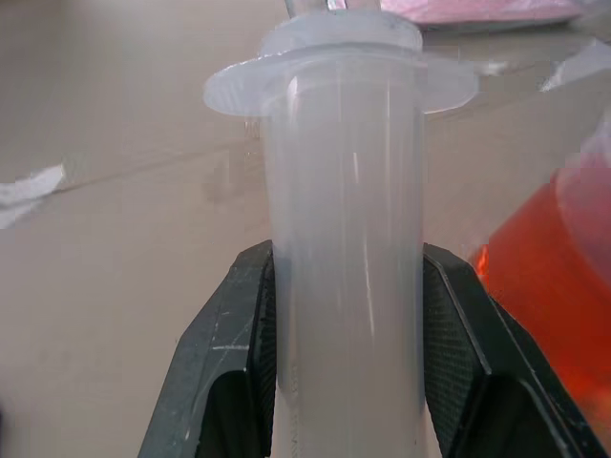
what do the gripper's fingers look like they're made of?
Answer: they look like dark, hard plastic, with a ridged texture on the inner faces.
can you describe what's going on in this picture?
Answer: a dark gripper is closed around a cloudy, see-through syringe over a brownish surface. there's a bright red-orange item with a clear part off to the right, and something pink at the top. a few whitish strips are also visible on the surface.
Of the spot at x=167, y=189 and the syringe at x=346, y=239, which lies nearer to the camera? Answer in JSON.
Answer: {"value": "syringe at x=346, y=239"}
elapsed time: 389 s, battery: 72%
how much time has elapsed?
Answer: 389 seconds have elapsed.
How far from the spot at x=372, y=101 is the syringe at x=346, y=239 in meters? Answer in JSON.
Answer: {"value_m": 0.029}
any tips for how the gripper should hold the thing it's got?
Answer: squeeze it gently from both sides and keep it steady so the barrel doesn't get crushed or slip.
